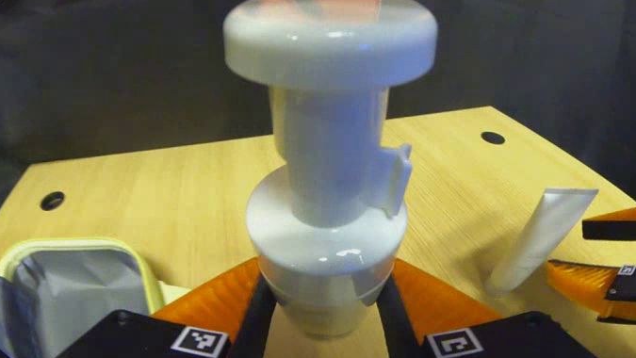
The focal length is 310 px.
Distance from camera to the white pump bottle near column 329, row 165: does it exceed 10 centimetres?
a) No
b) Yes
a
Can you see whether the point at column 144, row 251 or the wooden table near column 178, row 212 is farther from the camera?
a) the point at column 144, row 251
b) the wooden table near column 178, row 212
b
Does the point at column 123, row 317 lie beyond 5 centimetres of the camera?
a) Yes
b) No
a
Which is farther away in this picture, the tube near column 541, row 235 or the point at column 136, row 159?
a) the point at column 136, row 159
b) the tube near column 541, row 235
a
94 centimetres — is the point at column 514, row 71 closer than that to the camera?
a) Yes
b) No
a
